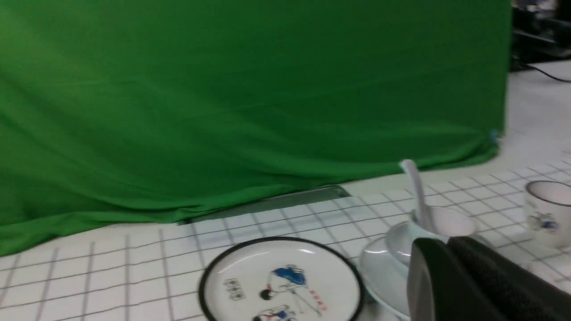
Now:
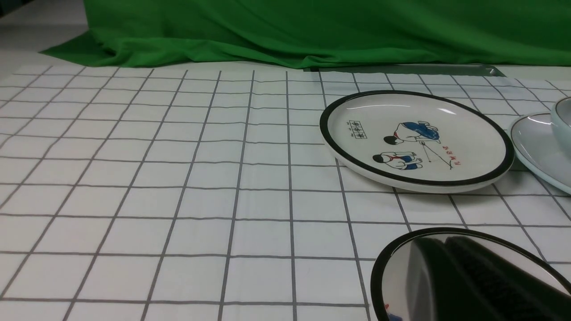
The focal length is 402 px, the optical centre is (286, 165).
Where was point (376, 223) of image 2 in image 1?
out of view
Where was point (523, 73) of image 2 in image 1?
[364, 189]
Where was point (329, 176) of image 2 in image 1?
out of view
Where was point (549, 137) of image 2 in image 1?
[388, 261]
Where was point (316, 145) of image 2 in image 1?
[200, 316]
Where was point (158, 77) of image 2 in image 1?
[25, 265]
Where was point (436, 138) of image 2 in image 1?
[303, 282]
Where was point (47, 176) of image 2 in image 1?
out of view
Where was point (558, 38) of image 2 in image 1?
[383, 155]
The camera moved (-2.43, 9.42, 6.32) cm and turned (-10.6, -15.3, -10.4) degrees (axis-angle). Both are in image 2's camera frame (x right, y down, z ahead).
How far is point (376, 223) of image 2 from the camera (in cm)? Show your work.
Same point in image 1: out of view, so can't triangulate
Depth by eye ≈ 32.8 cm
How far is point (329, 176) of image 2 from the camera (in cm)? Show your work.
Same point in image 1: out of view, so can't triangulate
Depth by eye ≈ 37.8 cm
